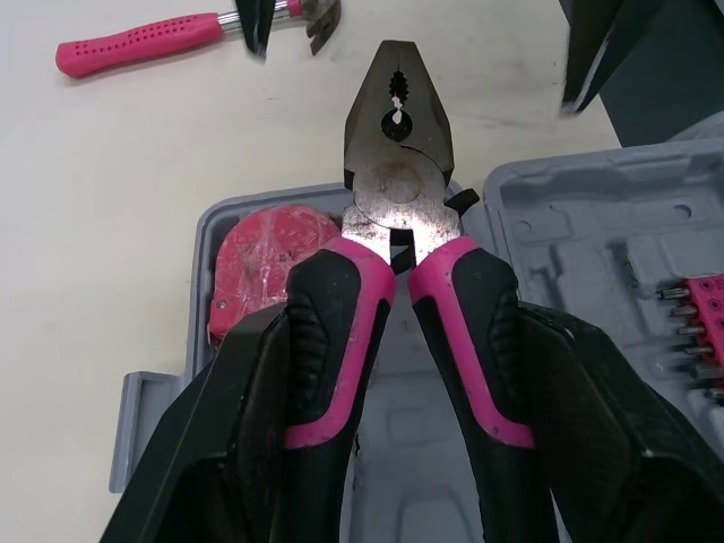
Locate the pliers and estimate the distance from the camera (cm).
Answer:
(395, 171), 10.4 cm

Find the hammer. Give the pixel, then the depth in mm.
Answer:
(136, 44), 279 mm

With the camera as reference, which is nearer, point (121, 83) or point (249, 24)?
point (249, 24)

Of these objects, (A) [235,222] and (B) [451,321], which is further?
(A) [235,222]

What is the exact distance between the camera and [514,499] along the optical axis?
7.3 cm

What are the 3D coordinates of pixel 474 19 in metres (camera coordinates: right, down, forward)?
(0.071, -0.161, 0.285)

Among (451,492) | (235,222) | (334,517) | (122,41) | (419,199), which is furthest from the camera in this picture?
(122,41)

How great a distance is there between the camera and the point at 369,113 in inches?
4.39

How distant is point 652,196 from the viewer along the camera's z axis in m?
0.204

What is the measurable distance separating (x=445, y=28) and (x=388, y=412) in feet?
0.784

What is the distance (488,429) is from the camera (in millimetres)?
76

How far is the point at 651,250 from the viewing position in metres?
0.179

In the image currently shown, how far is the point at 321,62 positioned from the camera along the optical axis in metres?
0.274

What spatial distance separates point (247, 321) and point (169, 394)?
107mm

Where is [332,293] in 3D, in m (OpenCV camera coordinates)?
(-0.006, 0.004, 0.086)

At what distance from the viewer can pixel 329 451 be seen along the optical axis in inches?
2.98

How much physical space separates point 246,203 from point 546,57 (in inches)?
7.87

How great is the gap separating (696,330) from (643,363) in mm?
22

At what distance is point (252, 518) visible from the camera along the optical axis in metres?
0.061
